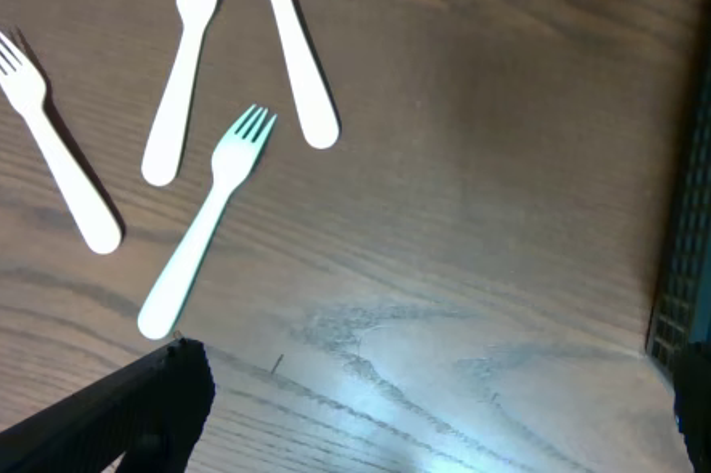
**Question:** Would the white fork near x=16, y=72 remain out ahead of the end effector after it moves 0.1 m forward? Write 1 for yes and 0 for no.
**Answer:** 1

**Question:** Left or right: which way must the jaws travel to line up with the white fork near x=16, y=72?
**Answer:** left

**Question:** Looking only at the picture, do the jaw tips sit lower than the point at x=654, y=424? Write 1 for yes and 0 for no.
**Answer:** 0

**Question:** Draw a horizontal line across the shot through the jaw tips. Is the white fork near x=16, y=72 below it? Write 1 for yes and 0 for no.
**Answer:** 0

